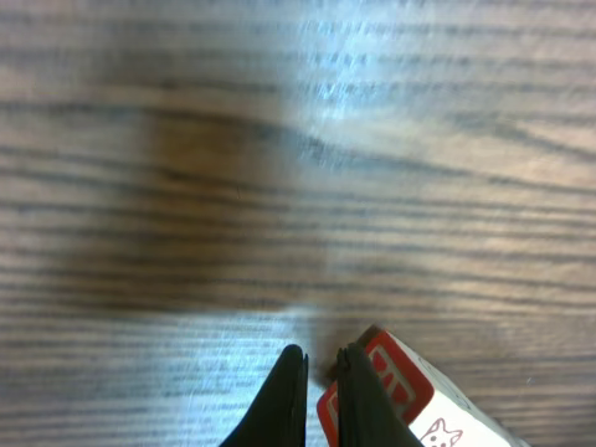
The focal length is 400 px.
Q1. What's the distance from my viewpoint to pixel x=275, y=45?
A. 0.026m
B. 0.185m
C. 0.096m
D. 0.049m
A1. C.

Q2. Need depth of pixel x=220, y=339 from the camera.
A. 0.909m
B. 0.224m
C. 0.452m
D. 0.111m
A2. D.

Q3. For this image, determine the depth of pixel x=417, y=157.
A. 0.054m
B. 0.106m
A3. B.

Q4. Calculate the distance from pixel x=417, y=157 to pixel x=220, y=339.
A. 0.040m
B. 0.073m
C. 0.012m
D. 0.021m
A4. B.

